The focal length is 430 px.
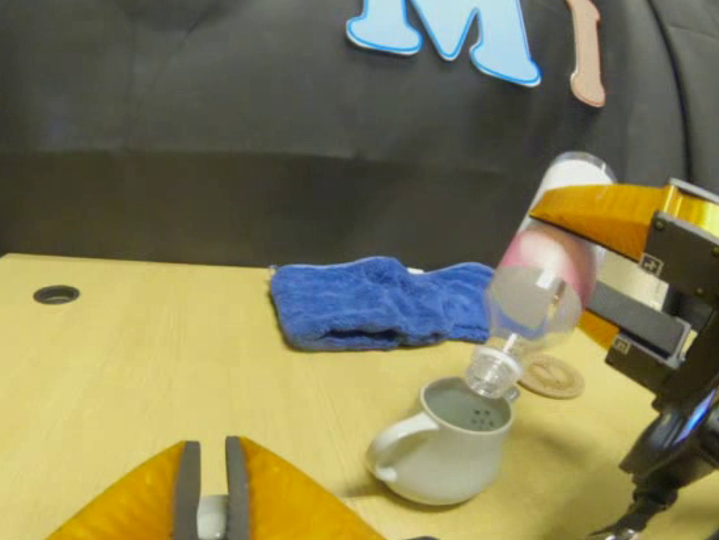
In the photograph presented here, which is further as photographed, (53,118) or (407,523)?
(53,118)

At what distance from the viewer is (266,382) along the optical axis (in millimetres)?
346

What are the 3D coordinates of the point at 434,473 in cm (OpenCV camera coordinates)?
(5.3, 12.9, 21.6)

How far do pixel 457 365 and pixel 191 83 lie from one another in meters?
0.52

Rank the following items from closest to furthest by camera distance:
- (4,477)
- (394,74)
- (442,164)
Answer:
(4,477)
(394,74)
(442,164)

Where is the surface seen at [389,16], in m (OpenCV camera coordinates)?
(0.088, -0.441, 0.556)

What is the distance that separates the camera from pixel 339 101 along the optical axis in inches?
22.73

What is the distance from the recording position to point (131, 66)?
44.9 cm

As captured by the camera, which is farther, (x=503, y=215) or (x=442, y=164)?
(x=503, y=215)

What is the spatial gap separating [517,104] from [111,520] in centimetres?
82.0

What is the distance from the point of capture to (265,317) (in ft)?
1.56

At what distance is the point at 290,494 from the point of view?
0.10 meters

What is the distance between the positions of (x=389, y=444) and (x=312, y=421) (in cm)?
10.8

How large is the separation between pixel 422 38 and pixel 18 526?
79.1 centimetres

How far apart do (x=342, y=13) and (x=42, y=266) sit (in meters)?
0.64

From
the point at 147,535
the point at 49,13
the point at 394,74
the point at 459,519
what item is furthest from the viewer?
the point at 394,74

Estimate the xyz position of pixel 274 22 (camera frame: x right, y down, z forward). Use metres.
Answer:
(-0.089, -0.404, 0.505)

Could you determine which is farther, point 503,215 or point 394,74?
point 503,215

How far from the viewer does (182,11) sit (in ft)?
1.47

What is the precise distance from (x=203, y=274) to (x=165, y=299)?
11.1 cm

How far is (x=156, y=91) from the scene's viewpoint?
1.563 feet

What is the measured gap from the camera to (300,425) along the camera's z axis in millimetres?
296

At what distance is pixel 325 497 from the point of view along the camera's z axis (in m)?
0.10
